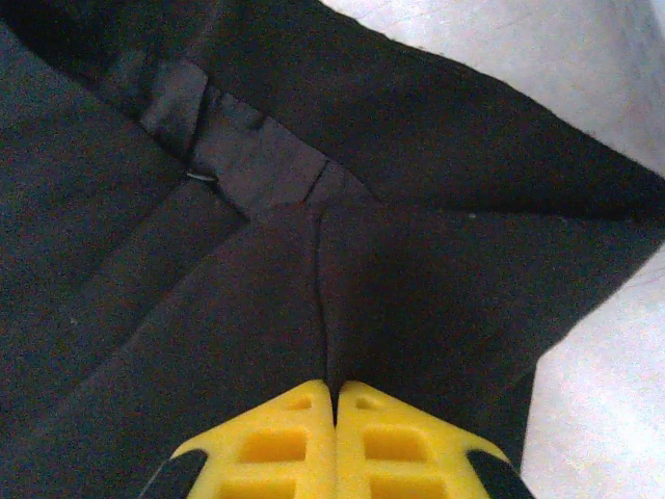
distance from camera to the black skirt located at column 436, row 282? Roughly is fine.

about 14 centimeters

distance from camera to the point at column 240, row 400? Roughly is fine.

about 16 centimeters

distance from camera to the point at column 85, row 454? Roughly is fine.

about 15 centimeters

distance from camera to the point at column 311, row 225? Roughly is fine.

about 16 centimeters

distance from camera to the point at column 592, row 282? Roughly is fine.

about 13 centimeters

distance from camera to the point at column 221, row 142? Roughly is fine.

about 19 centimeters

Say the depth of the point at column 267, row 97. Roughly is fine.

about 18 centimeters

